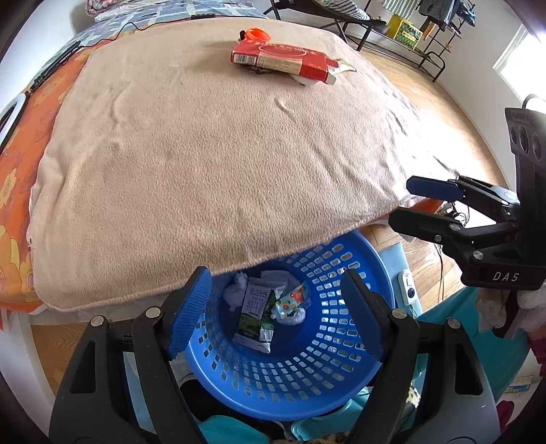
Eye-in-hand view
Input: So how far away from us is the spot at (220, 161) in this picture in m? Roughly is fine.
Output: 0.18 m
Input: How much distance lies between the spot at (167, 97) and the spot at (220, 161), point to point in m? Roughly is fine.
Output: 0.12 m
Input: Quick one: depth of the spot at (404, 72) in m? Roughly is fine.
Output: 1.41 m
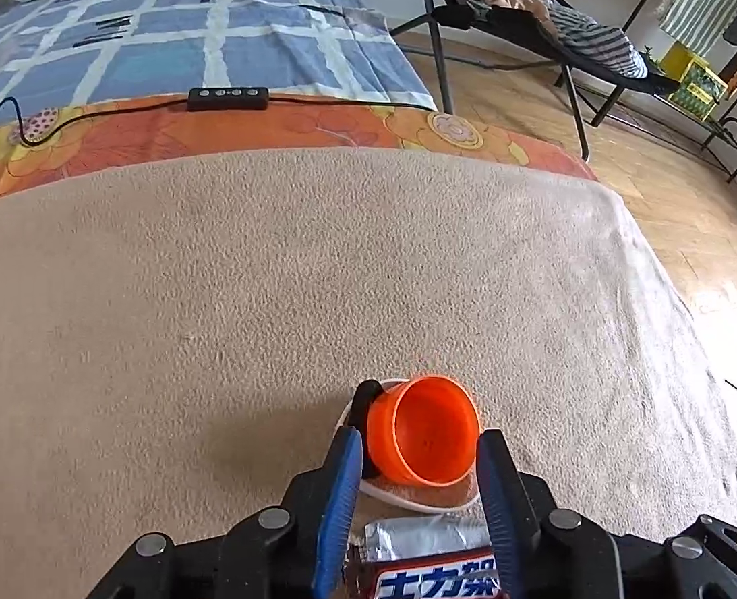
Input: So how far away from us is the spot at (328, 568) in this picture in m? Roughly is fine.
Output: 0.07 m
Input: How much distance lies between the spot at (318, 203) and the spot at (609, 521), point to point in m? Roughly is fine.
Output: 0.25 m
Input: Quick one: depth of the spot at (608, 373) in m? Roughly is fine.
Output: 0.24 m
